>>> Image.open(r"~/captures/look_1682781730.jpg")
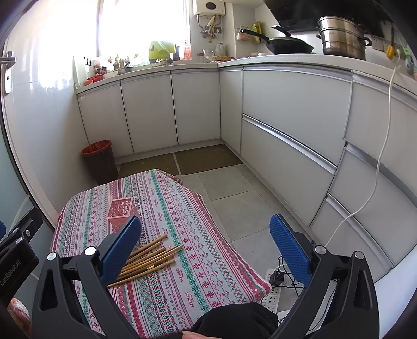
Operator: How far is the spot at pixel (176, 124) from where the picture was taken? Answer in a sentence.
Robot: The distance from the camera to the spot at pixel (176, 124) comes out to 129.0 centimeters.
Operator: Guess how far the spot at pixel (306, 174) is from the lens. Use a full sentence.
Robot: In this image, the depth of the spot at pixel (306, 174) is roughly 57.9 centimeters.
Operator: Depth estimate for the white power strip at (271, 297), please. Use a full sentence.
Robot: The range from the camera to the white power strip at (271, 297) is 41.4 centimeters.
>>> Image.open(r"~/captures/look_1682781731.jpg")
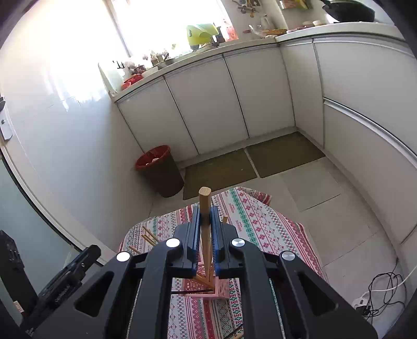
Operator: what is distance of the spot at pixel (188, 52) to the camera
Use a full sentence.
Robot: The image puts the spot at pixel (188, 52) at a depth of 122.7 centimeters.
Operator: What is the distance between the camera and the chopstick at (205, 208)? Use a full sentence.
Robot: The camera sees the chopstick at (205, 208) at a depth of 11.6 centimeters.
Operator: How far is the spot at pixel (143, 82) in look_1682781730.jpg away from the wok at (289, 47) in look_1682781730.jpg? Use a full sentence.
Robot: As the crow flies, the spot at pixel (143, 82) in look_1682781730.jpg to the wok at (289, 47) in look_1682781730.jpg is 104.4 centimeters.
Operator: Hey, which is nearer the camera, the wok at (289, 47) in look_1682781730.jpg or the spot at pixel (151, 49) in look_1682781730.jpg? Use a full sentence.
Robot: In the depth comparison of the wok at (289, 47) in look_1682781730.jpg and the spot at pixel (151, 49) in look_1682781730.jpg, the closer one is the wok at (289, 47) in look_1682781730.jpg.
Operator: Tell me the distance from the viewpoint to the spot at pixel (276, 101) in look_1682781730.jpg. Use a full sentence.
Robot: The spot at pixel (276, 101) in look_1682781730.jpg sits 65.0 centimeters from the camera.
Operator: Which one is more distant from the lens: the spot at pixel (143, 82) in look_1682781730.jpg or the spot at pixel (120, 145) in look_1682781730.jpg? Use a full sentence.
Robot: Comparing how far the spot at pixel (143, 82) in look_1682781730.jpg and the spot at pixel (120, 145) in look_1682781730.jpg are from the camera, the farther is the spot at pixel (120, 145) in look_1682781730.jpg.
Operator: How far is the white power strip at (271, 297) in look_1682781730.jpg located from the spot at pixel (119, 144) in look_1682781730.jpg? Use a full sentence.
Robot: The white power strip at (271, 297) in look_1682781730.jpg and the spot at pixel (119, 144) in look_1682781730.jpg are 143.8 centimeters apart.
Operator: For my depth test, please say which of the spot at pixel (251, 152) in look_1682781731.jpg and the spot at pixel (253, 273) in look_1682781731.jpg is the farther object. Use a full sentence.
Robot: Of the spot at pixel (251, 152) in look_1682781731.jpg and the spot at pixel (253, 273) in look_1682781731.jpg, the one with the larger depth is the spot at pixel (251, 152) in look_1682781731.jpg.
